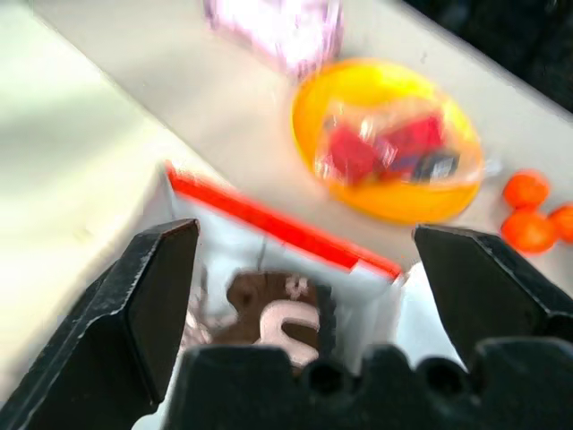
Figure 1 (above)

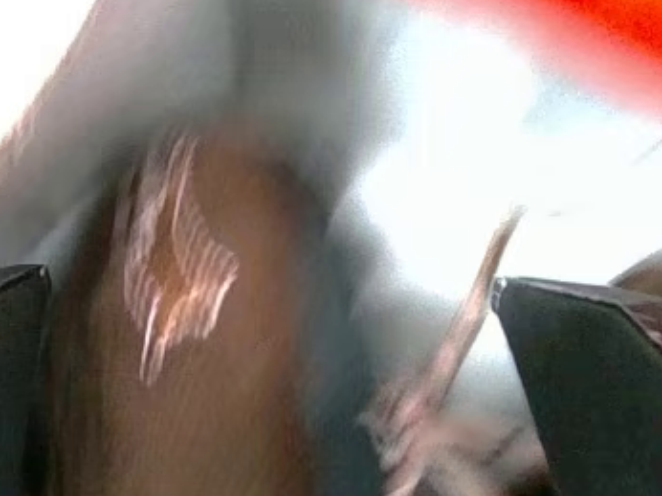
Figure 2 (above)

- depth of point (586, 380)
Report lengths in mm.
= 91
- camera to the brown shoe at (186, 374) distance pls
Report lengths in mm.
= 96
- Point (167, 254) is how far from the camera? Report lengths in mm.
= 104
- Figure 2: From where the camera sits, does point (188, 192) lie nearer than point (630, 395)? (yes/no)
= no
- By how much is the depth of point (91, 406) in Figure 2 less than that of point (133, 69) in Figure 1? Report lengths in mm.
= 273
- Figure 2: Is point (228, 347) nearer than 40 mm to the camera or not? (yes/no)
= no
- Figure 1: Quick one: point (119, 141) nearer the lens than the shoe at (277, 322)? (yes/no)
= no
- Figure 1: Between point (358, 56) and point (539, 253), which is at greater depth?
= point (358, 56)
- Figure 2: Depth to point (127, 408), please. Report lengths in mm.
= 94
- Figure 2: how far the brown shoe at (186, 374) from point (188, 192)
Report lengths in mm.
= 28
